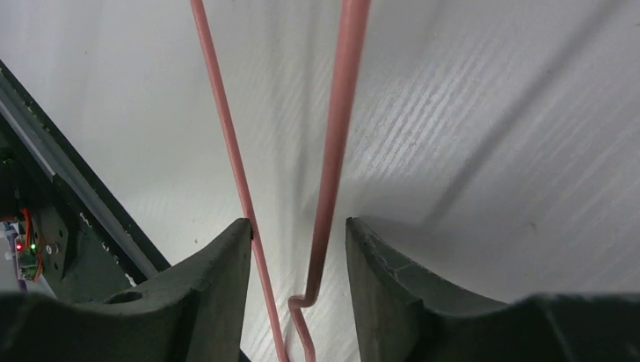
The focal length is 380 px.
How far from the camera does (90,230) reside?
0.281 m

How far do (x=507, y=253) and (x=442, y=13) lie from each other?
0.257 feet

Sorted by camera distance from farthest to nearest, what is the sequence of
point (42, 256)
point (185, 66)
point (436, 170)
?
point (42, 256)
point (185, 66)
point (436, 170)

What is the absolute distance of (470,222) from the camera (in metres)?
0.128

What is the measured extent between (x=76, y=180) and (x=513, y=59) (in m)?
0.309

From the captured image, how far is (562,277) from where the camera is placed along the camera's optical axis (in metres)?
0.116

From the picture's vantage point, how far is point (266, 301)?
0.617 feet

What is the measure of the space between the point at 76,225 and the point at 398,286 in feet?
0.977

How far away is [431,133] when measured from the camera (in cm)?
12.9

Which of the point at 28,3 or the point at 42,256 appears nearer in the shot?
the point at 28,3

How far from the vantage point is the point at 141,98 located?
21.7 centimetres

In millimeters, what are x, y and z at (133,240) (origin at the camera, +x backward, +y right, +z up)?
(-259, -131, -42)

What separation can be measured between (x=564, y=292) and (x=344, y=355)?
0.092 metres

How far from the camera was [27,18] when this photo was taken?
281mm

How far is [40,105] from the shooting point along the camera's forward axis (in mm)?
298

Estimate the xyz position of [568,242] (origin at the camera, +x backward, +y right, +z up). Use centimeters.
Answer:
(-11.3, 7.2, -1.8)

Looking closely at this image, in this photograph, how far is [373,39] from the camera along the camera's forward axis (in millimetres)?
134

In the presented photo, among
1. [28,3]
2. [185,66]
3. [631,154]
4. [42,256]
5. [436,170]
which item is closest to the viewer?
[631,154]

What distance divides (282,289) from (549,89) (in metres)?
0.135

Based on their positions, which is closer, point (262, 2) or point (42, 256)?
point (262, 2)

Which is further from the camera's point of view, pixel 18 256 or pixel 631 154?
pixel 18 256

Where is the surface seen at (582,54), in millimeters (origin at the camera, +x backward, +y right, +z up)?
(-104, 69, 34)

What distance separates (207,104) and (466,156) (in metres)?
0.124
